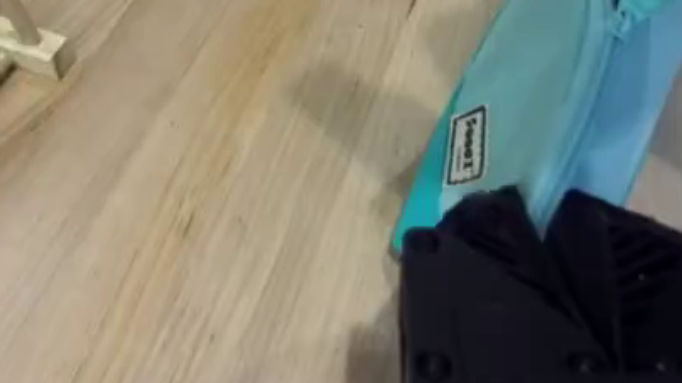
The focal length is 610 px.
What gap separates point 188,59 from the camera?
30.8 cm

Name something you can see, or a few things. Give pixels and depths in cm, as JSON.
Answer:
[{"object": "fabric", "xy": [564, 68], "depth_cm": 20.5}]

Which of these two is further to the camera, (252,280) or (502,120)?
(252,280)

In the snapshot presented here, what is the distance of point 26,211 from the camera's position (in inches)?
10.50

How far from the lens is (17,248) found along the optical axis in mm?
259

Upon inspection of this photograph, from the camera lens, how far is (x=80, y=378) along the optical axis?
0.236m

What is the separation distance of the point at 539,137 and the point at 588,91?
0.86 inches

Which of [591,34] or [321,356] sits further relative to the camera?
[321,356]

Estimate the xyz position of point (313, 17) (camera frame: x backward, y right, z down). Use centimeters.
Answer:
(-32.6, -1.5, -9.3)

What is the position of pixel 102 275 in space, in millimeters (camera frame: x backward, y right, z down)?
(-255, -94, 33)

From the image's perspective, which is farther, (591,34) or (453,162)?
(453,162)

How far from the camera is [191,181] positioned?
0.276 metres

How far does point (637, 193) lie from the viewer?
283mm

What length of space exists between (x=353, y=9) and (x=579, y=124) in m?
0.170

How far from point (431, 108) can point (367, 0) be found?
78mm

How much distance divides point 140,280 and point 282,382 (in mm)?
70

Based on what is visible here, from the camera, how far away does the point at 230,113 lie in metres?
0.294

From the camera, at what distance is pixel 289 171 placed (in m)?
0.281
